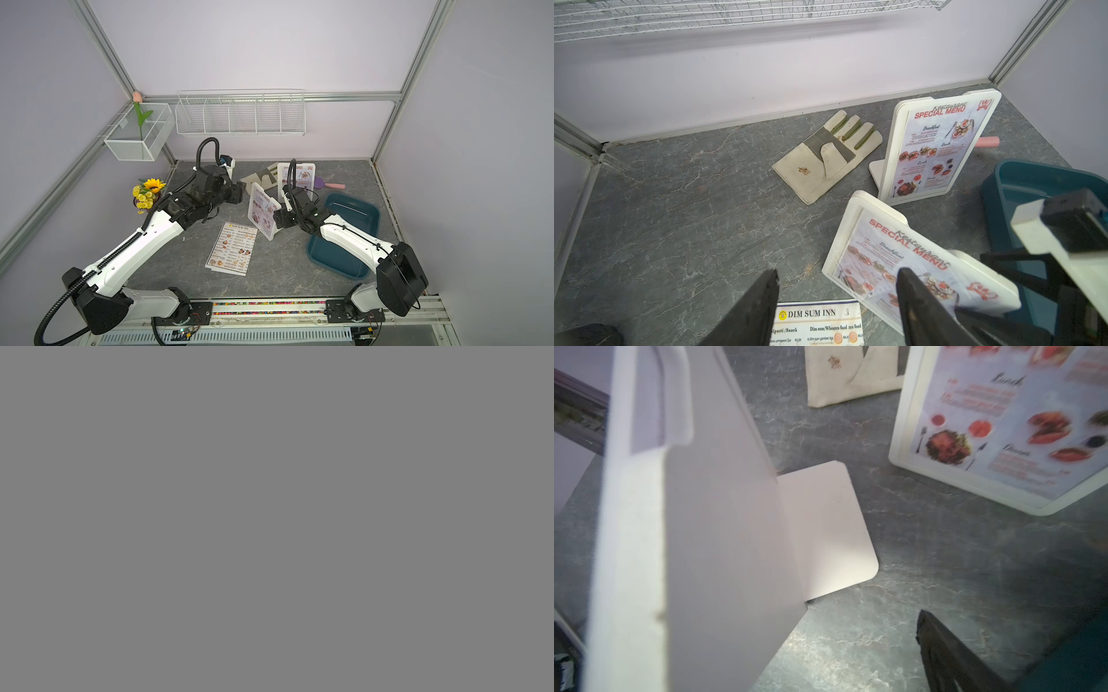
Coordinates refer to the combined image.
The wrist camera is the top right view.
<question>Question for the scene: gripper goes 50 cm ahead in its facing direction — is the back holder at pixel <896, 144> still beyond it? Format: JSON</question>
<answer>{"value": false}</answer>
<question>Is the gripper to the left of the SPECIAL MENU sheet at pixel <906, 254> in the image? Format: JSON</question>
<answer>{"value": true}</answer>
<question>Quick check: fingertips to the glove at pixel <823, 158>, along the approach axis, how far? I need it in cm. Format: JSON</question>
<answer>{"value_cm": 36.4}</answer>
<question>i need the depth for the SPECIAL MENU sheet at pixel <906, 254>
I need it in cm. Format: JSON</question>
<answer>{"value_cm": 17.5}</answer>
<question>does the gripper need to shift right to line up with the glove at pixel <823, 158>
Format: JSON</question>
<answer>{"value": false}</answer>
